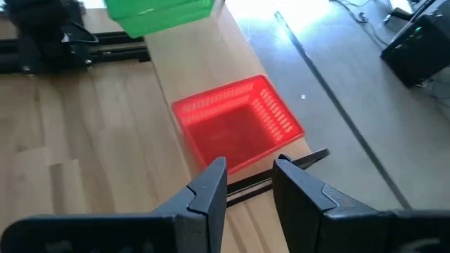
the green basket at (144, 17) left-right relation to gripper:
Left.
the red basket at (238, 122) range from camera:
14.2in.
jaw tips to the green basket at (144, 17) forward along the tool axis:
9.2in.
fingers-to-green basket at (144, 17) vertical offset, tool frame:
Up by 3.4in.
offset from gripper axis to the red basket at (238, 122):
Right by 0.1in; down by 2.6in.
